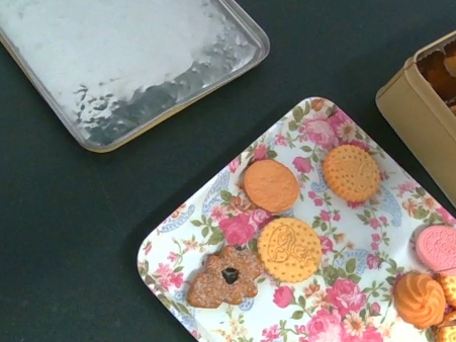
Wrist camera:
To sit in the horizontal centre of the image, should the orange swirl cookie at pixel (419, 293) move right or left? Answer: left
Does the orange swirl cookie at pixel (419, 293) span less than 0.024 meters in width? Answer: no
